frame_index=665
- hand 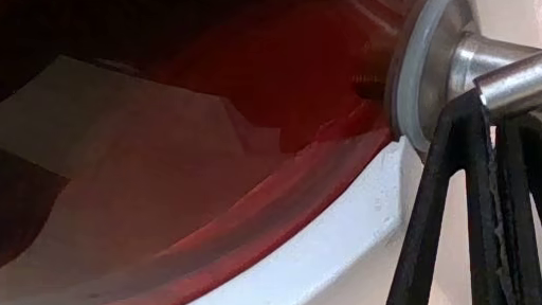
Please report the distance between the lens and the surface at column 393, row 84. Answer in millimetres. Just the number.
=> 127
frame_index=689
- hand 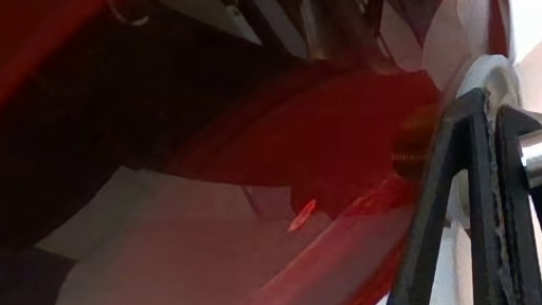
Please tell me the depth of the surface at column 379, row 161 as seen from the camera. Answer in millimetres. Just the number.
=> 116
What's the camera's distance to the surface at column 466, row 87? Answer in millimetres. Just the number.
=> 124
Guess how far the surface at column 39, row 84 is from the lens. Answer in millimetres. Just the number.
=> 86
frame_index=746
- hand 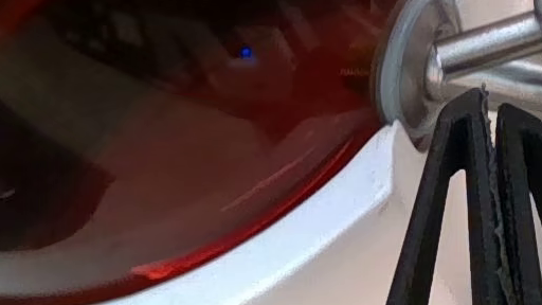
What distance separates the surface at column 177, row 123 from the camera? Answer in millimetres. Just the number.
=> 136
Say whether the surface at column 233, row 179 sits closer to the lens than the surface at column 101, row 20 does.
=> no
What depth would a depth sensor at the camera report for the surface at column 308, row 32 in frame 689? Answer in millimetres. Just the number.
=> 98
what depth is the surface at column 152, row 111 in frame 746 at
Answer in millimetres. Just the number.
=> 133
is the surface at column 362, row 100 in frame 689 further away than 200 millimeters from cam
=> no
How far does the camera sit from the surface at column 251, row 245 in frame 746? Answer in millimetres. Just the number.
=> 146
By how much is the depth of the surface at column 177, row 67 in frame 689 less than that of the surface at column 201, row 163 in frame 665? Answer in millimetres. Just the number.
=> 26
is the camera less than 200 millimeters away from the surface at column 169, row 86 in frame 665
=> yes
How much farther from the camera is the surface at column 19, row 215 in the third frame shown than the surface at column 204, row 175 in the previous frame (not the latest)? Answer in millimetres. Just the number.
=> 40
